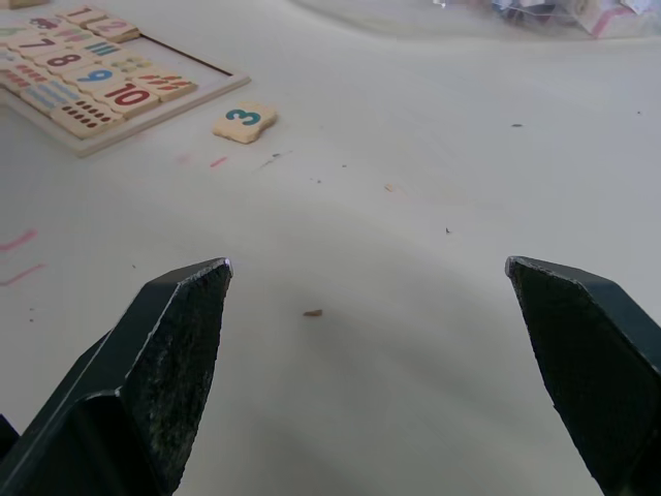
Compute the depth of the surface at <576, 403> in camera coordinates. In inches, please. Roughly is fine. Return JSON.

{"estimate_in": 3}

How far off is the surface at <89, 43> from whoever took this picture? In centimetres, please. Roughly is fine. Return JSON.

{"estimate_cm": 30}

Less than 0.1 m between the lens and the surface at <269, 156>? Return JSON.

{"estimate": false}

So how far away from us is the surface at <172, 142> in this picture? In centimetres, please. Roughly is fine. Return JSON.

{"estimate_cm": 23}

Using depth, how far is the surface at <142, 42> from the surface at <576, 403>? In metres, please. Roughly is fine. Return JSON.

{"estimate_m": 0.37}

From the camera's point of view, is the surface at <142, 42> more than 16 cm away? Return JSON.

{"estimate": true}

